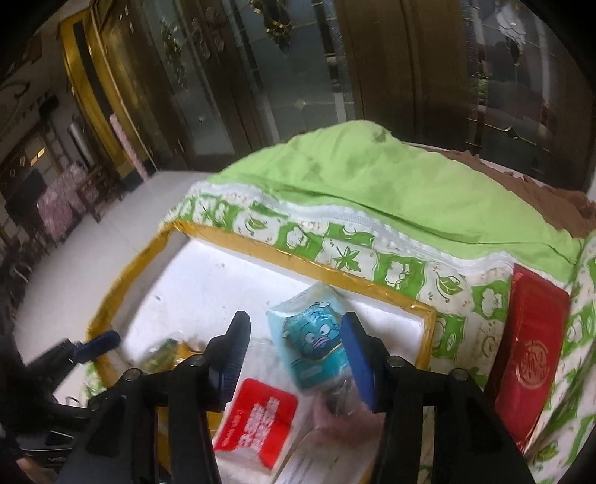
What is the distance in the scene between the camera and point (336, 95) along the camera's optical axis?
0.722 m

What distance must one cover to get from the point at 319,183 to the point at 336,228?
0.205 feet

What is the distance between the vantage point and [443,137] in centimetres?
60.0

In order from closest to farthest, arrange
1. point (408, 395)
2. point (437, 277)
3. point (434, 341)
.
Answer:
point (408, 395) < point (434, 341) < point (437, 277)

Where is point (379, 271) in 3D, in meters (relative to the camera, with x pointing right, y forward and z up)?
(0.069, 0.176, -0.011)

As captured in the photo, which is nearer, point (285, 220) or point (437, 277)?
point (437, 277)

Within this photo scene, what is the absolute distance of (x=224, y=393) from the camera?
74 millimetres

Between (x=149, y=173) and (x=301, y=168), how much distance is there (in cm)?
259.4

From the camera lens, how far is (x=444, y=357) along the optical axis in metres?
0.137

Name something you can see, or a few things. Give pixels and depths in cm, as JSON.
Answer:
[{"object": "blue cartoon tissue pack", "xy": [313, 343], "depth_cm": 14.2}]

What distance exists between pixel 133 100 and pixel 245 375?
2.522 m

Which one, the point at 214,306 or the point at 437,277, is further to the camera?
the point at 214,306

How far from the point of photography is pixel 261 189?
0.253m

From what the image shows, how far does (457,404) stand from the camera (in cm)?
4.8

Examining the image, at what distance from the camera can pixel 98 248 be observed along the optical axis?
4.843 ft

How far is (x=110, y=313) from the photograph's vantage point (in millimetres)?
202

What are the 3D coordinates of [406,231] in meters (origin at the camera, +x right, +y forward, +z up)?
(0.100, 0.188, 0.024)

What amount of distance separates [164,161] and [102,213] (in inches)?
38.86
